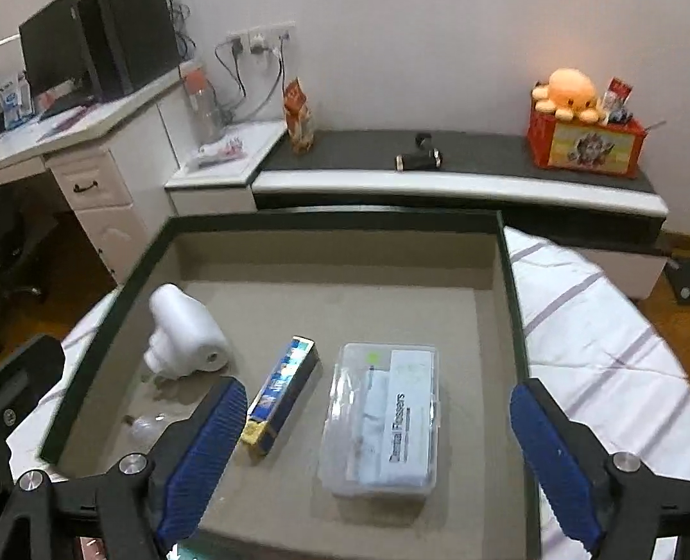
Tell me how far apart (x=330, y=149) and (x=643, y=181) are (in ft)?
3.16

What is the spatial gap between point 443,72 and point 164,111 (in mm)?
865

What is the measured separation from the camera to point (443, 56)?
1025 millimetres

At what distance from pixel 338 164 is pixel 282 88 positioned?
0.39 m

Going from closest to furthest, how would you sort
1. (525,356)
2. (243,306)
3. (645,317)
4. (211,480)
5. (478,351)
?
1. (211,480)
2. (525,356)
3. (478,351)
4. (243,306)
5. (645,317)

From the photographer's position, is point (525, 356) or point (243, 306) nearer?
point (525, 356)

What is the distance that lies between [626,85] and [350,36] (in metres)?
0.87

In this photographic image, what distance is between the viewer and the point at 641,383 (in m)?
0.21

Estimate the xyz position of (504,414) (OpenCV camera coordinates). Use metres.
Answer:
(0.095, 0.081, 0.215)

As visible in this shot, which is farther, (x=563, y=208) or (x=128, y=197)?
(x=128, y=197)

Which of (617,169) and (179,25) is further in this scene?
(179,25)

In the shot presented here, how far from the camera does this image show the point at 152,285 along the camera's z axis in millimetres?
304

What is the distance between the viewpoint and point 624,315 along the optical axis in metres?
0.25

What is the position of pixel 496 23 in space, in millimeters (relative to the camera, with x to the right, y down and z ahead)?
(422, -747, 908)

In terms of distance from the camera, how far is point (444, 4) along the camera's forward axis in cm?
91.0

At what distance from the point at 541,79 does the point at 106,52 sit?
1.30 metres

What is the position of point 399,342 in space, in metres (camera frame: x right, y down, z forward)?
(0.037, 0.044, 0.270)

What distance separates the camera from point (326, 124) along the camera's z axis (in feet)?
4.17

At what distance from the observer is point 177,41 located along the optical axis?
1.10 meters

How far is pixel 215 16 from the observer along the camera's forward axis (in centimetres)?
105.2

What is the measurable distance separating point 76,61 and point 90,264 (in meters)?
0.96

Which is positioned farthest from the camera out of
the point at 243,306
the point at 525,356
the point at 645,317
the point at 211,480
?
the point at 645,317

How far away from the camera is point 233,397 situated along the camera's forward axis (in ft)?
0.33
